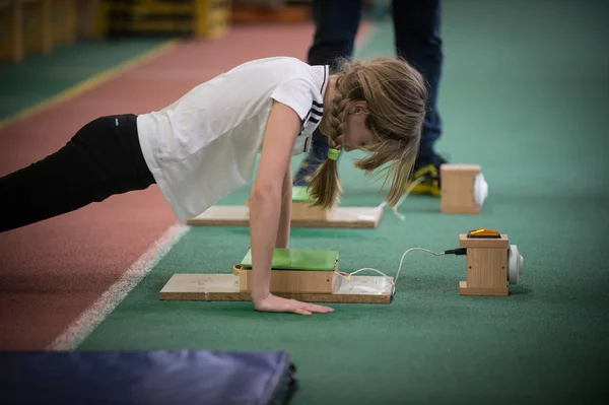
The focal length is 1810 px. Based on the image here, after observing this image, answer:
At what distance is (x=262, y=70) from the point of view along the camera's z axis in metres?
5.22

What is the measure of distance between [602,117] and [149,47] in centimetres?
791

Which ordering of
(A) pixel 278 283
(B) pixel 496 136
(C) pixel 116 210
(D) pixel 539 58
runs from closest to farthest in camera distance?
1. (A) pixel 278 283
2. (C) pixel 116 210
3. (B) pixel 496 136
4. (D) pixel 539 58

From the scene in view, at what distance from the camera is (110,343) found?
4631mm

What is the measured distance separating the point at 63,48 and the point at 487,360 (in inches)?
547

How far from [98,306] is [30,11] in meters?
12.1

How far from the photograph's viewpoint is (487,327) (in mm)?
4841

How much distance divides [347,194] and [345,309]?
2.91 m

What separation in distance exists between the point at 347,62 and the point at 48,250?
56.1 inches

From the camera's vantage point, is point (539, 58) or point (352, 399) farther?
point (539, 58)

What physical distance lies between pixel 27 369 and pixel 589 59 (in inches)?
500

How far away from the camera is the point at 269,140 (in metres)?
4.89

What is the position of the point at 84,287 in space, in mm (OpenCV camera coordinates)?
(-671, 260, 5538)

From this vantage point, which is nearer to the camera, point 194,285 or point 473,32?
point 194,285

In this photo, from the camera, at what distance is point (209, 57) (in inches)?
665

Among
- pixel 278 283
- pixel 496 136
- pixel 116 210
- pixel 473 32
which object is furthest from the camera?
pixel 473 32

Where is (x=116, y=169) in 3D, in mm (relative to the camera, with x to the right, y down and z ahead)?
(-545, -97, 5255)

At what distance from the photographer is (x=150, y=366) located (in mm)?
4152

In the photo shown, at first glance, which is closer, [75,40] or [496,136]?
[496,136]

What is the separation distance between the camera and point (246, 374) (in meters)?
4.02

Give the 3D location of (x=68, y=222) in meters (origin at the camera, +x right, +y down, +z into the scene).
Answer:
(-0.92, 0.08, 7.04)

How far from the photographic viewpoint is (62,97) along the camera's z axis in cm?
1252

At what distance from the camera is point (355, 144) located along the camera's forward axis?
524 cm
